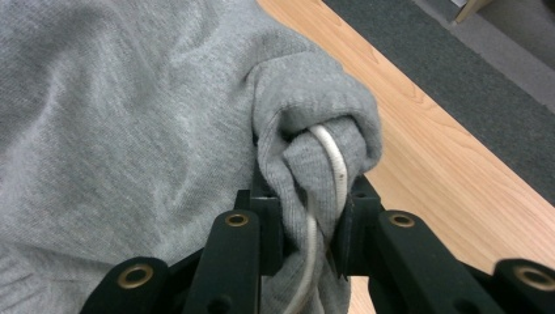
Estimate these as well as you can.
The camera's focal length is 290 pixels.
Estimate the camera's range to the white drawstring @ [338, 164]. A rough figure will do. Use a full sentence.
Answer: Measured from the camera, the white drawstring @ [338, 164] is 75 millimeters away.
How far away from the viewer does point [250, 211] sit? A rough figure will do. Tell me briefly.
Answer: Looking through the camera, point [250, 211] is about 76 millimeters away.
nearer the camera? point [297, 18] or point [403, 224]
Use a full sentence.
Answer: Checking point [297, 18] against point [403, 224], the one with less depth is point [403, 224].
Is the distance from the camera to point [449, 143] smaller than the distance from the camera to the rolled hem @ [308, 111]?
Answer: No.
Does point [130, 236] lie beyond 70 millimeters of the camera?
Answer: Yes.
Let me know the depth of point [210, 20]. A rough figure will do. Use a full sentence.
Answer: The distance from the camera to point [210, 20] comes out to 128 millimeters.
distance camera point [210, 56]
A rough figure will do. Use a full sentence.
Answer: Seen from the camera, point [210, 56] lies at a depth of 110 millimeters.
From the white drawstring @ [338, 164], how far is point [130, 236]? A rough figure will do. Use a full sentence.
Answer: In the real scene, the white drawstring @ [338, 164] and point [130, 236] are separated by 75 millimeters, point to point.
